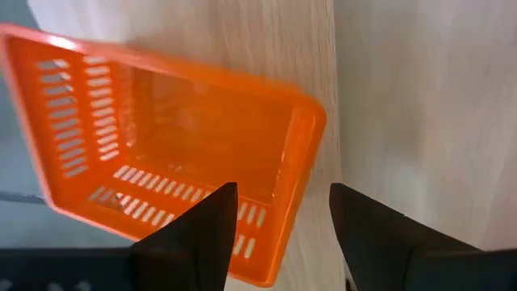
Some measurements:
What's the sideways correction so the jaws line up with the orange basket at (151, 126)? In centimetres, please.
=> left by 9.0 cm
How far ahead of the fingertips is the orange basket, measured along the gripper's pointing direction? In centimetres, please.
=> around 8.7 cm
